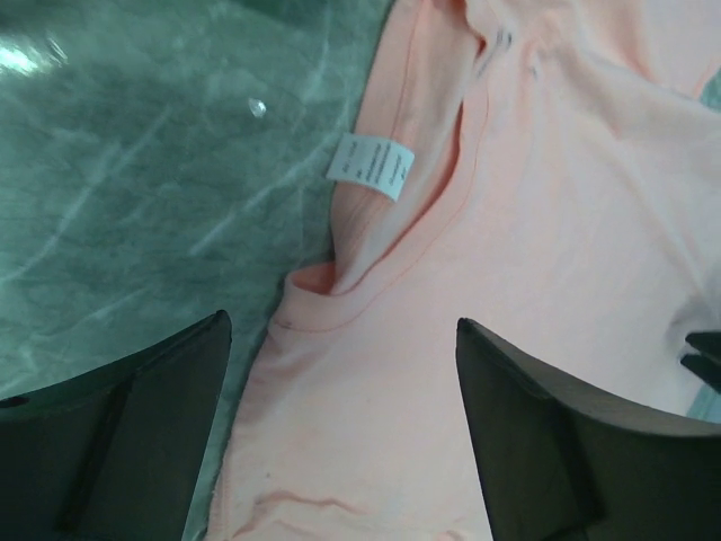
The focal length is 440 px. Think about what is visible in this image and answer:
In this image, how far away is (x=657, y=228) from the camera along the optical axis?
39.4 centimetres

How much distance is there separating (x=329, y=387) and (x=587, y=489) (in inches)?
7.54

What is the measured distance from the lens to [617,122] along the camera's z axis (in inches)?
12.17

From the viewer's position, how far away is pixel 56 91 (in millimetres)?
145

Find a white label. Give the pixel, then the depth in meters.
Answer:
(370, 165), 0.195 meters

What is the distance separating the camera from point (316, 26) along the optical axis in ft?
0.60

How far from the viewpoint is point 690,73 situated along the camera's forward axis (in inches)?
13.63

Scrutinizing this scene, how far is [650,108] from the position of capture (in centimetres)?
32.7

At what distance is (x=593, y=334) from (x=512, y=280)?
143 millimetres

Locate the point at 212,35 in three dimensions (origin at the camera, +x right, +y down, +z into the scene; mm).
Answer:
(-55, -89, 164)

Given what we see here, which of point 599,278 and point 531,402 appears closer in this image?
point 531,402

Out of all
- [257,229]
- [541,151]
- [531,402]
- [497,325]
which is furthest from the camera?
[497,325]

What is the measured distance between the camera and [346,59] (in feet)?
0.64

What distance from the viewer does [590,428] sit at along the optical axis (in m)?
0.06

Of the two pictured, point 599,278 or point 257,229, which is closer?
point 257,229

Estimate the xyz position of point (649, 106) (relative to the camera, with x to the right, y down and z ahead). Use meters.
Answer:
(0.217, -0.124, 0.325)

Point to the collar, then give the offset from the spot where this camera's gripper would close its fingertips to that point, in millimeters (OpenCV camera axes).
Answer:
[372,271], offset (13, -19, 76)

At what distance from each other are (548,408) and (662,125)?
0.37m

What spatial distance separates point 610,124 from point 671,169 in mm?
119
